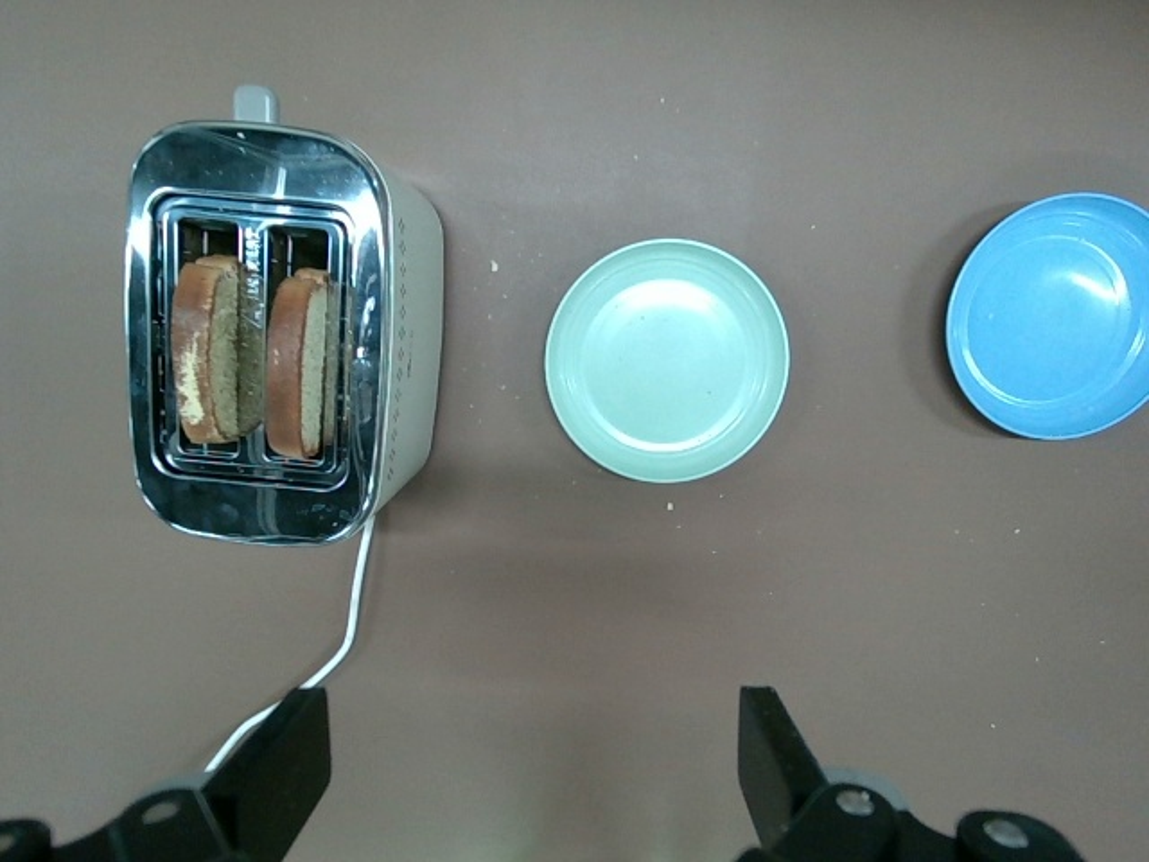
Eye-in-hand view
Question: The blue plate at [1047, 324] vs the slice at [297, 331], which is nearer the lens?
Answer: The slice.

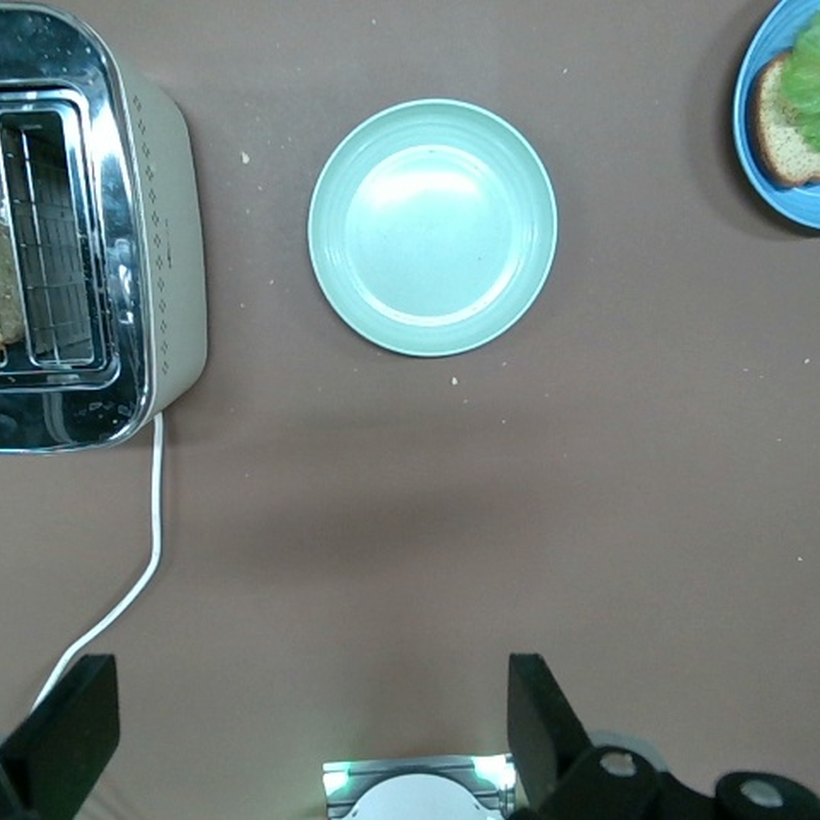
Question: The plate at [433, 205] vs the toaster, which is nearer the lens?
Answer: The toaster.

